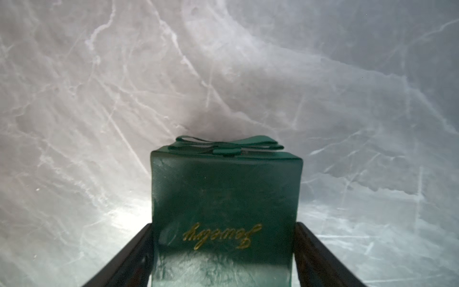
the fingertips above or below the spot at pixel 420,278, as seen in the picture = above
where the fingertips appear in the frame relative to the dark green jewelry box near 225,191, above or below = below
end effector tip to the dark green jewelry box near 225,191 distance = 0.025 metres
